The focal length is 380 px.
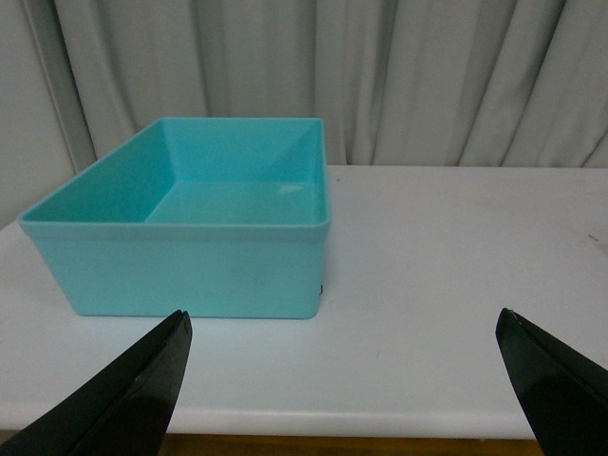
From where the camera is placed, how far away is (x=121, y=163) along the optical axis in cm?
45.0

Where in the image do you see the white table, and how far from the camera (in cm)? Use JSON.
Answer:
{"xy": [456, 275], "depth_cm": 42.2}

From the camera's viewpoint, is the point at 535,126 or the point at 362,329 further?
the point at 535,126

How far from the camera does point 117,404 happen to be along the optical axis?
2.65 inches

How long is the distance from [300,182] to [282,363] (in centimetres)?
34.4

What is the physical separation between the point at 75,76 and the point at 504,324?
0.68 meters

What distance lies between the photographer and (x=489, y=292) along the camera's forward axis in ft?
1.31

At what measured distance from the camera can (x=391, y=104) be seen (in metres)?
0.60

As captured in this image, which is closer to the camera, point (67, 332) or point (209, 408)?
point (209, 408)

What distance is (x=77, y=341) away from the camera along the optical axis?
1.084 ft

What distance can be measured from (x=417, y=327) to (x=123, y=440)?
31.5 centimetres

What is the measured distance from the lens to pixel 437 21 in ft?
1.74

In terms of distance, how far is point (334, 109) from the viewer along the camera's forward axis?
594 mm

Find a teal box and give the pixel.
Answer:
(181, 270)

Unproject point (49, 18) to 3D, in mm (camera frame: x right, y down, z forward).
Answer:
(-366, -311, 543)

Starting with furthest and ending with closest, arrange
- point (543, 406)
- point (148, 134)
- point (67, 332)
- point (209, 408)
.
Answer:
point (148, 134)
point (67, 332)
point (209, 408)
point (543, 406)

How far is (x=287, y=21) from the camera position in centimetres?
54.2

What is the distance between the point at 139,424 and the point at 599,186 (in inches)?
30.66

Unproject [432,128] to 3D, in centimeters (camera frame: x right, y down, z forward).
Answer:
(21.1, -17.2, 61.9)
